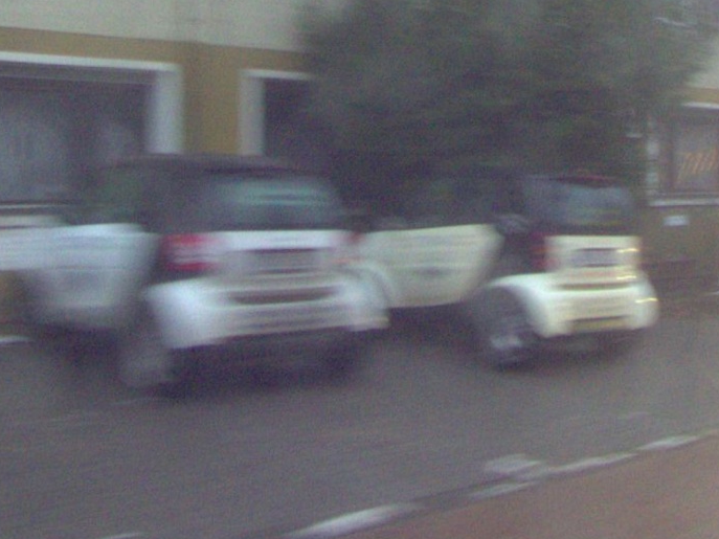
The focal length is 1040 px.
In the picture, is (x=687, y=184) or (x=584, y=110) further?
(x=687, y=184)

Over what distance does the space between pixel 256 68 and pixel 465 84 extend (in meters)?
2.42

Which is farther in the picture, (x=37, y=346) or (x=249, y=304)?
(x=37, y=346)

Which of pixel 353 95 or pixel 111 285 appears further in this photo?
pixel 353 95

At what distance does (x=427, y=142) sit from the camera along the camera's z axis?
34.8ft

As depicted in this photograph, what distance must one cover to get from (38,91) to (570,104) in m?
5.58

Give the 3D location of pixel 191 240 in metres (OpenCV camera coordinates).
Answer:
(-1.05, -0.18, 6.49)

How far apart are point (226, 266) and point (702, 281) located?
29.0 ft

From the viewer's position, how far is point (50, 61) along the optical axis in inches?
394

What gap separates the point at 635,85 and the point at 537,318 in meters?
3.78

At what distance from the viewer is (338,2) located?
1208cm

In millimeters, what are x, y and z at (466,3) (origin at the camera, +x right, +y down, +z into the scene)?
(1170, -2793, 11166)

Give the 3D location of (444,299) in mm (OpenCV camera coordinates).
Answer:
(717, 237, 8763)

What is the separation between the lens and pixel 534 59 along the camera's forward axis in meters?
10.2

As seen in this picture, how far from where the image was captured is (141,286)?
687cm

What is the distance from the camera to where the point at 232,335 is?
21.6 ft

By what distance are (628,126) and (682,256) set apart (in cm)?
378

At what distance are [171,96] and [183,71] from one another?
1.00ft

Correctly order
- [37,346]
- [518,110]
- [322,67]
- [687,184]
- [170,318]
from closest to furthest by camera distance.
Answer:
[170,318], [37,346], [518,110], [322,67], [687,184]

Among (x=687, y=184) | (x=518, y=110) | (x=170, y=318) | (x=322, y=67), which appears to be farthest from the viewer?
(x=687, y=184)

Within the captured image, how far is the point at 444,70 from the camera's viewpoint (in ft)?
33.3

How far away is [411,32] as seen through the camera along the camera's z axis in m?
10.5

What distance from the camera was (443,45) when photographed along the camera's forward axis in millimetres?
10254
